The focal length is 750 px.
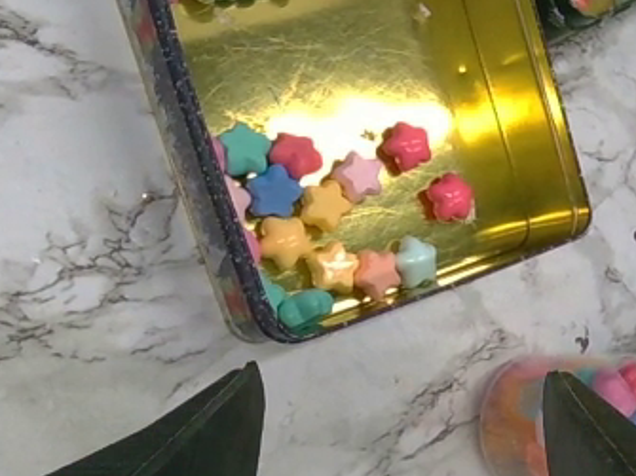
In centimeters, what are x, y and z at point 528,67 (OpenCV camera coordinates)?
(10.1, -8.2, 35.1)

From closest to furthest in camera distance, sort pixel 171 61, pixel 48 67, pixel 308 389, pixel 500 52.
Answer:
pixel 171 61 → pixel 48 67 → pixel 308 389 → pixel 500 52

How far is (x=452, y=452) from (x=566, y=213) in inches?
5.14

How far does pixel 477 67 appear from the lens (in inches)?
14.93

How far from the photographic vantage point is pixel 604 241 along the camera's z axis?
41.5 cm

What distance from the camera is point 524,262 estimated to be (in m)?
0.391

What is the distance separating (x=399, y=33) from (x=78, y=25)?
0.476ft

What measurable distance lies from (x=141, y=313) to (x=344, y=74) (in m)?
0.143

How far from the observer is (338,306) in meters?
0.334

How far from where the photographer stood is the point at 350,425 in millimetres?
341

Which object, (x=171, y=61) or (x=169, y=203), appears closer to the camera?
(x=171, y=61)

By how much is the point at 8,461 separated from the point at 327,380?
0.426 ft

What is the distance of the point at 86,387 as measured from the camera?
302 mm

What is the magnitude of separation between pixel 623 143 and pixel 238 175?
243 mm

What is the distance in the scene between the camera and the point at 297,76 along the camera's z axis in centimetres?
34.8

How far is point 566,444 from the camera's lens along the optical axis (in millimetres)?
114

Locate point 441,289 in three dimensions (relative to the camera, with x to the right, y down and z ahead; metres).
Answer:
(0.052, 0.022, 0.311)

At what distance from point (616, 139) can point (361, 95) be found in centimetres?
17.1

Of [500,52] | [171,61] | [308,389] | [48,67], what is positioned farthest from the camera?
[500,52]

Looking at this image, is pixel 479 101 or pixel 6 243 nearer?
pixel 6 243

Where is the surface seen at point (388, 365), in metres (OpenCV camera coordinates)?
(0.034, 0.061, 0.352)

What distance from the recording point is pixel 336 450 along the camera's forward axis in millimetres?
337

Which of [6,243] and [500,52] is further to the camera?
[500,52]
